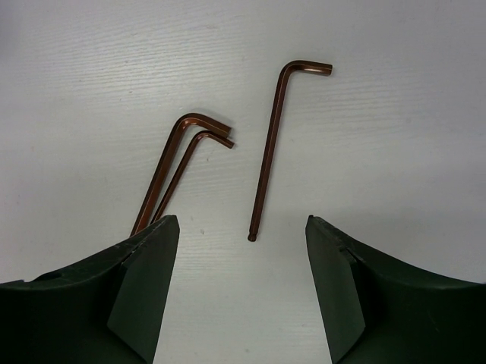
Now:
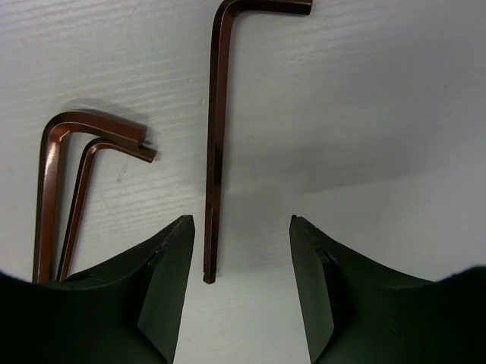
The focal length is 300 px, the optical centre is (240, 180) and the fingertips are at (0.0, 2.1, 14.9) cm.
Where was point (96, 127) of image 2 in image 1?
[206, 122]
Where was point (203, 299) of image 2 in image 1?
[245, 253]
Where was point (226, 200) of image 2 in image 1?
[271, 181]
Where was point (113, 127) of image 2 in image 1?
[215, 123]
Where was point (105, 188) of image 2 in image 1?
[198, 164]
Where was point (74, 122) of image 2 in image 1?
[195, 118]
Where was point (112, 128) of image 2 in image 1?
[214, 124]
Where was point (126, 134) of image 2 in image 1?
[221, 128]
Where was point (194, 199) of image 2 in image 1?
[251, 179]
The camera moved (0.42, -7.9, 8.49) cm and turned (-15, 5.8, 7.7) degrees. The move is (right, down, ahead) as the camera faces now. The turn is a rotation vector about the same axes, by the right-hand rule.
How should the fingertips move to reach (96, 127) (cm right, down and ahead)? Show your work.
In image 1: (206, 122)
Lens distortion: small
Corrected for the turn = (206, 122) rotated by (15, -5.8, -7.7) degrees = (156, 40)
Parallax in y = 40 - 127 = -87 px
Pixels from centre = 40 - 180 = -140 px
Depth = (focal length * move down - pixels from centre * move ahead) / parallax = (300 * (-7.9) - (-140) * 8.49) / (-87) = (-2370 - (-1188.6)) / (-87) = -1181.4 / (-87) = 13.6 cm
Right of the camera = (x - centre x) * depth / focal length = (96 - 240) * 13.6 / 300 = -6.5 cm
Down from the camera = (y - centre y) * depth / focal length = (127 - 180) * 13.6 / 300 = -2.4 cm
Offset = (right, down, depth) - fingertips = (-6.5, -2.4, 13.6) - (0.0, 2.1, 14.9) = (-6.5, -4.5, -1.3) cm
Between the fingers? no
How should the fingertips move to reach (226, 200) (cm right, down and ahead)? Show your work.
In image 1: (271, 181)
Lens distortion: small
Corrected for the turn = (271, 181) rotated by (15, -5.8, -7.7) degrees = (235, 99)
Parallax in y = 99 - 200 = -101 px
Pixels from centre = 99 - 180 = -81 px
Depth = (focal length * move down - pixels from centre * move ahead) / parallax = (300 * (-7.9) - (-81) * 8.49) / (-101) = (-2370 - (-687.69)) / (-101) = -1682.31 / (-101) = 16.7 cm
Right of the camera = (x - centre x) * depth / focal length = (226 - 240) * 16.7 / 300 = -0.8 cm
Down from the camera = (y - centre y) * depth / focal length = (200 - 180) * 16.7 / 300 = 1.1 cm
Offset = (right, down, depth) - fingertips = (-0.8, 1.1, 16.7) - (0.0, 2.1, 14.9) = (-0.8, -1.0, 1.8) cm
Between the fingers? no
